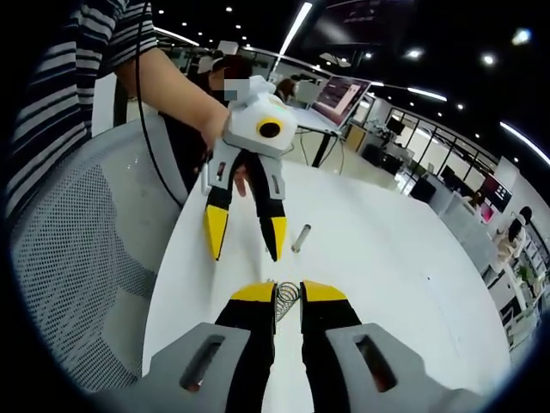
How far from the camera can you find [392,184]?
3738mm

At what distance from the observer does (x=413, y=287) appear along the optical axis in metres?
0.308

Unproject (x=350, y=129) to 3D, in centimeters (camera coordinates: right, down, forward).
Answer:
(193.4, -213.8, 468.4)

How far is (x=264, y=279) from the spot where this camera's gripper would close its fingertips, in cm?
13.7

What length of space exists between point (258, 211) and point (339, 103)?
0.655 m

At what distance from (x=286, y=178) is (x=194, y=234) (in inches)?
12.74

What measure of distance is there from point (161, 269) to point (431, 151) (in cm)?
604.5

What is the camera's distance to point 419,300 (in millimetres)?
278

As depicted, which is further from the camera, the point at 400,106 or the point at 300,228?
the point at 400,106

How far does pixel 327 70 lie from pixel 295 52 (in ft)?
3.802

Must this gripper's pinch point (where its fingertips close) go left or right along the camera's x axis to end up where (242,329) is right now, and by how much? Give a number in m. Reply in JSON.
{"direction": "left", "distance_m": 0.020}

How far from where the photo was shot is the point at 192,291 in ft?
0.642

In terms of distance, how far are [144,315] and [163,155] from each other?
0.261m

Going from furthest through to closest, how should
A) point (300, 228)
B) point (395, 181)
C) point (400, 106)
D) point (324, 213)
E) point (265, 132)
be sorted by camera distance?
1. point (400, 106)
2. point (395, 181)
3. point (324, 213)
4. point (300, 228)
5. point (265, 132)

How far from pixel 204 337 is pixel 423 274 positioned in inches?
20.76

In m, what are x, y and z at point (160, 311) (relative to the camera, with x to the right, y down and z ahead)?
(-0.148, 0.131, 0.154)

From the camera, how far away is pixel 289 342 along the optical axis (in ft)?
0.586

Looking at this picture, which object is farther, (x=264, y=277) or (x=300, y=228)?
(x=300, y=228)

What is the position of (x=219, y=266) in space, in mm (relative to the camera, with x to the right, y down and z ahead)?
(-92, 90, 242)

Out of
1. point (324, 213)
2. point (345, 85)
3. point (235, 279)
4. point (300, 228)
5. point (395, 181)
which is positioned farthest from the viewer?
point (395, 181)

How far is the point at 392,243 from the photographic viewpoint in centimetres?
42.5

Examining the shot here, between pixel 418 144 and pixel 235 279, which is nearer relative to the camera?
pixel 235 279

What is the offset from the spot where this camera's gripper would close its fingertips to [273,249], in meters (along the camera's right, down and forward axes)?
(-0.014, -0.012, 0.067)

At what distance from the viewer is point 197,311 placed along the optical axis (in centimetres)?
17.6

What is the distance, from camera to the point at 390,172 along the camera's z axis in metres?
4.416

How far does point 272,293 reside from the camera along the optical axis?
0.093 meters

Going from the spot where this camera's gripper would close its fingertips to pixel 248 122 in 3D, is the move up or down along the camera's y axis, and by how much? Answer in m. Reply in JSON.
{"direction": "up", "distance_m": 0.144}
